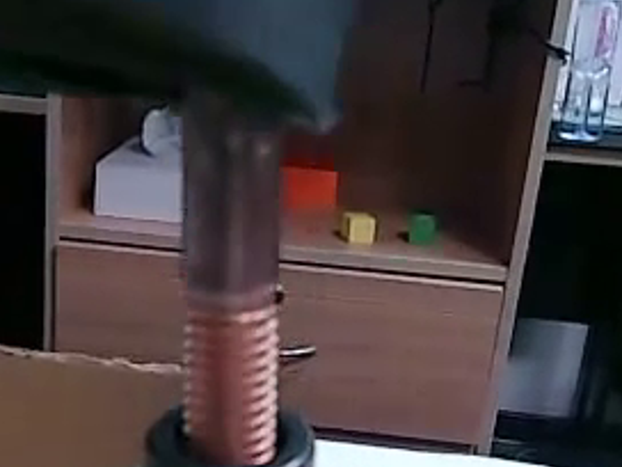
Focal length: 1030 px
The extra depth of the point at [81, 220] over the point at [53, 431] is 0.854 metres.
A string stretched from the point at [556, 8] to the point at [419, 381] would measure 0.416 metres.
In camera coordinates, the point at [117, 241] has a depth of 1.165 metres.
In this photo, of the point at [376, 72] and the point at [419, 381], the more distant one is the point at [376, 72].
